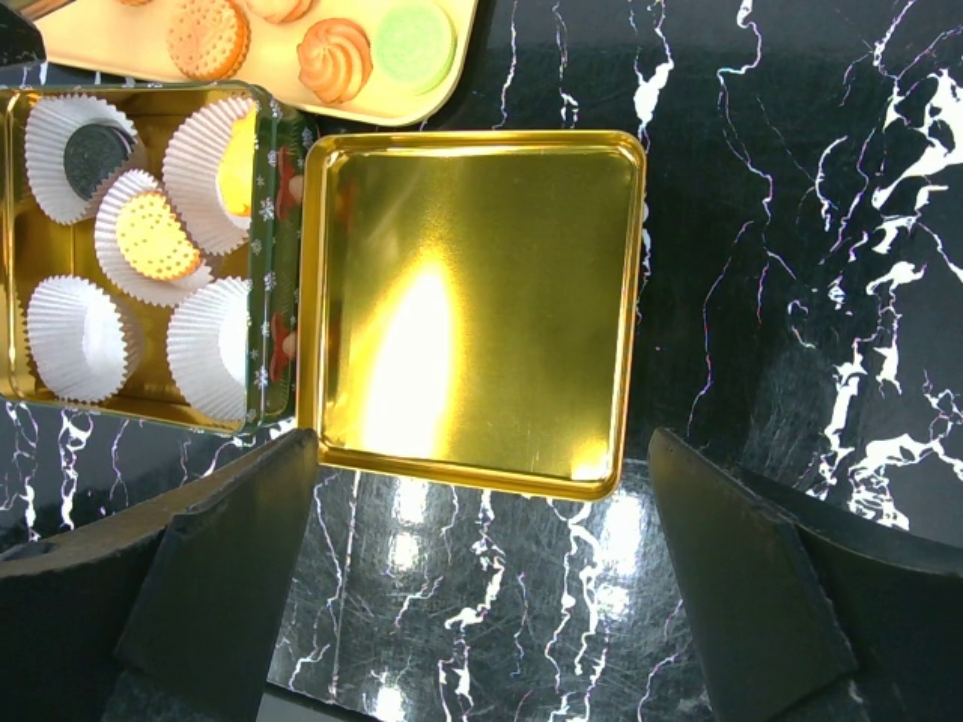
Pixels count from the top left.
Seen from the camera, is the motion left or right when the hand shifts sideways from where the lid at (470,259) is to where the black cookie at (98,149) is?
Left.
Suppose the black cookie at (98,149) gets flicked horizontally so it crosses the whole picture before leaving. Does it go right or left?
Right.
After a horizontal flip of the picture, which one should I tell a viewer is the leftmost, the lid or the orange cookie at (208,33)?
The lid.
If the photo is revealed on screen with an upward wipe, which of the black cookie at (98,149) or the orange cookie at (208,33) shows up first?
The black cookie.
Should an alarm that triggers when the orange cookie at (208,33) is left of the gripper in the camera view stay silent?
No.
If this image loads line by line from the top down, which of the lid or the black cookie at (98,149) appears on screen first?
The black cookie.
